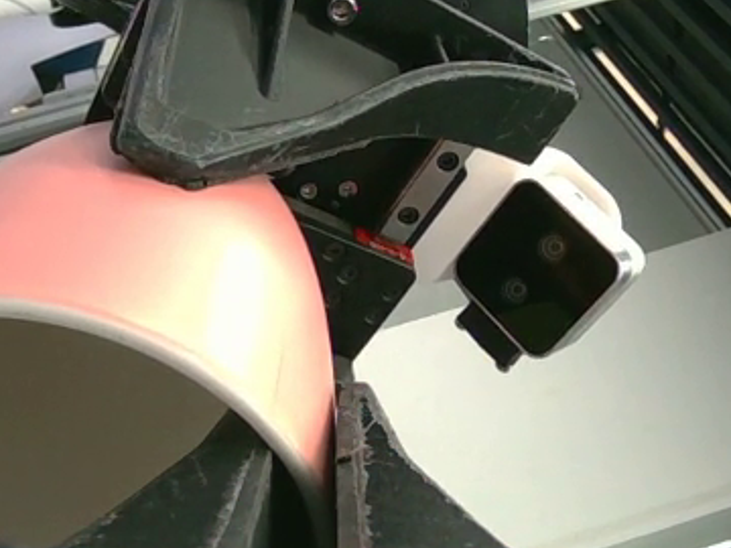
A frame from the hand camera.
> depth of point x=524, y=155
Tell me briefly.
Somewhere near 21.9 centimetres.
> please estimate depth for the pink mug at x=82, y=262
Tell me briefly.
Roughly 10.5 centimetres from the viewpoint.
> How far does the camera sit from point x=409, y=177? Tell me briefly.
About 24.7 centimetres.
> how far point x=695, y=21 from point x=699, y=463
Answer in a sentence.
My estimate is 168.2 centimetres.
